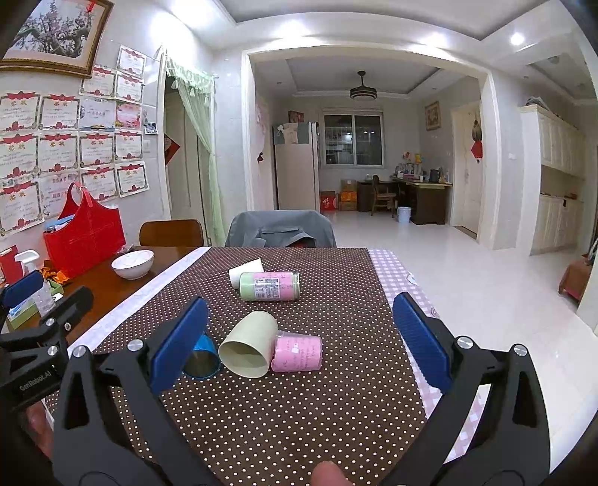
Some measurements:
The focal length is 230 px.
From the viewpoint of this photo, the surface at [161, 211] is 1.51 m away.
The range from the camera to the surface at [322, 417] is 0.23 m.
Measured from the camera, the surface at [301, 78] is 3.51 m away.
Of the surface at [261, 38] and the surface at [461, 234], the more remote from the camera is the surface at [461, 234].
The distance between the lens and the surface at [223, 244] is 2.61 m.
